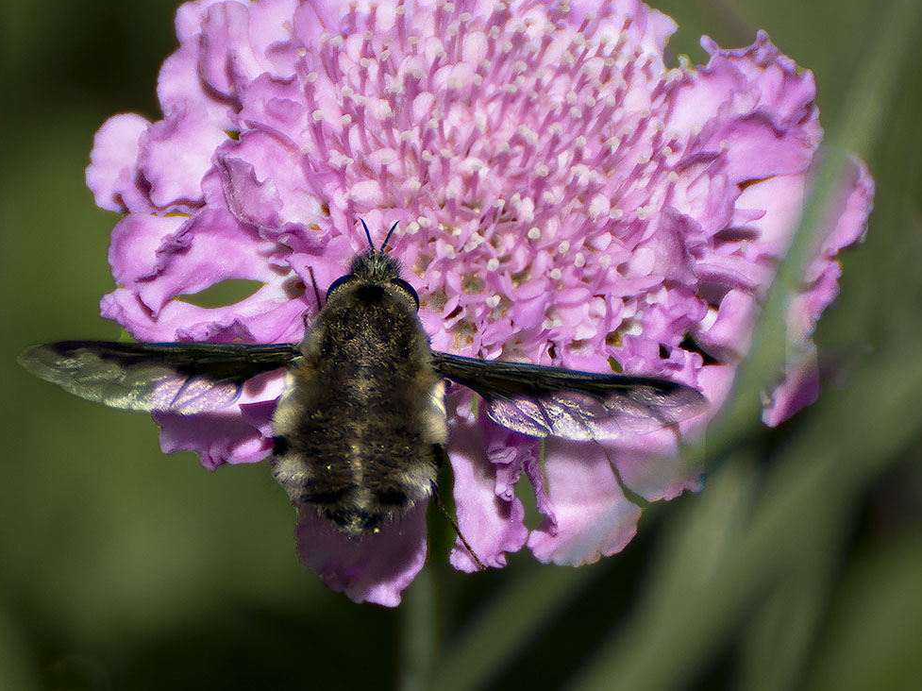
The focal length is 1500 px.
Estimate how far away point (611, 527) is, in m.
0.072
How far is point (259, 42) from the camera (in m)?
0.080
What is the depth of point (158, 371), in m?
0.066
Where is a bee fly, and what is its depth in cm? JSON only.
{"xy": [360, 395], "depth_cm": 6.7}
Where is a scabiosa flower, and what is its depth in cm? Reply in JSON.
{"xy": [478, 209], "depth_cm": 7.7}
